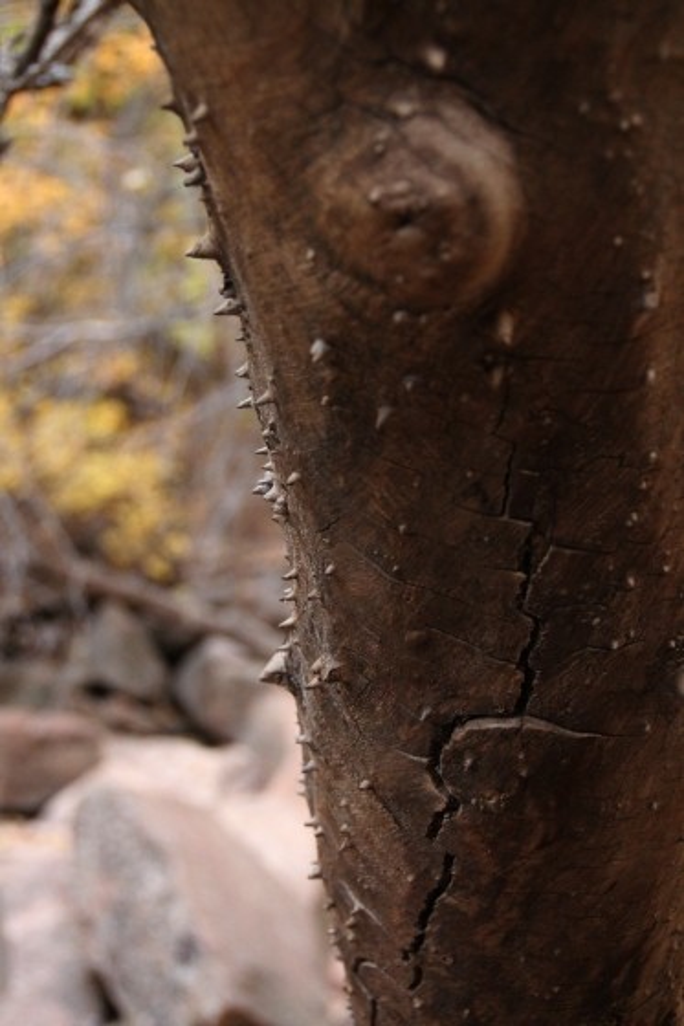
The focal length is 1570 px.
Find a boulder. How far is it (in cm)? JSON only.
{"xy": [191, 920], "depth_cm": 298.2}
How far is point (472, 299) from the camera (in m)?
1.45
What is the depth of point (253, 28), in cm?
143.0
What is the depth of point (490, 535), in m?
1.52
